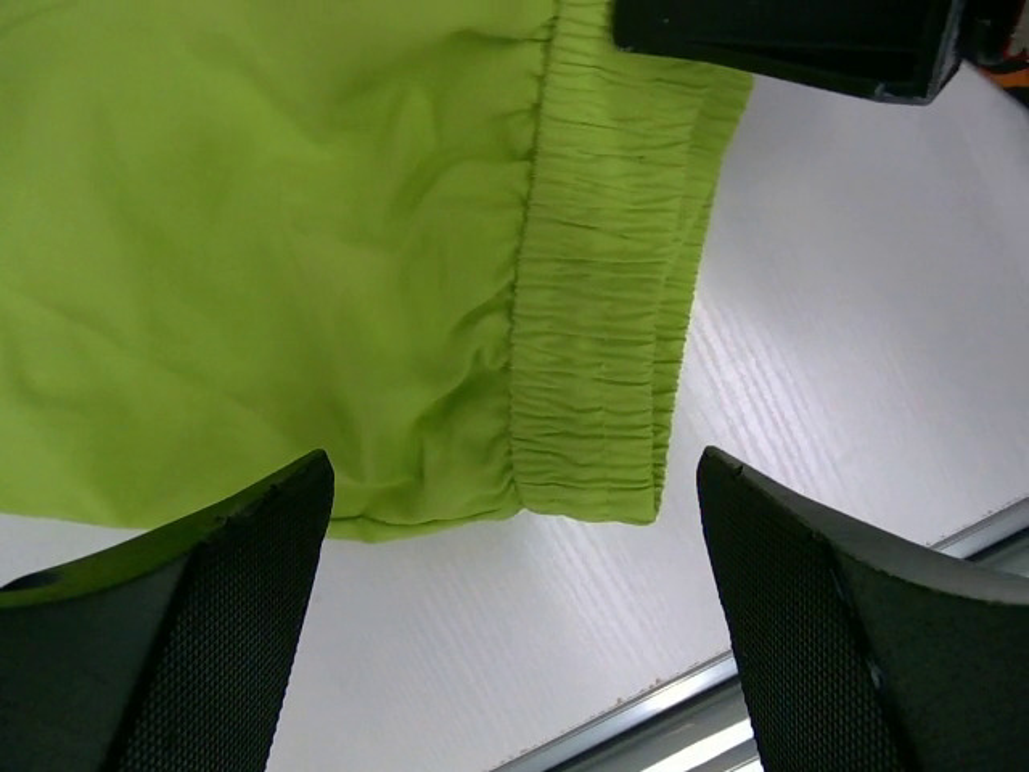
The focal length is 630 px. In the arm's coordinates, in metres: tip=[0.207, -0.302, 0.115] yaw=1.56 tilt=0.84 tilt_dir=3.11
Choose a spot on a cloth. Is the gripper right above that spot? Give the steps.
Cloth: at (391, 234)
Spot straight below the gripper: (503, 427)
Offset right in the image ≈ -0.038 m
Offset up in the image ≈ 0.067 m
Image right, in the arm's axes = (cos(yaw), sin(yaw)) = (cos(1.56), sin(1.56)) = (0.011, 1.000)
Image up, in the arm's axes = (-sin(yaw), cos(yaw)) = (-1.000, 0.011)
Move = offset right * image right + offset up * image up = -0.038 * (0.011, 1.000) + 0.067 * (-1.000, 0.011) = (-0.067, -0.037) m
Goal = tip + move = (0.207, -0.302) + (-0.067, -0.037) = (0.140, -0.339) m
Length of the move = sqrt((-0.067)^2 + (-0.037)^2) = 0.077 m
Lined up (within 0.02 m)? 0.077 >= 0.02, so no
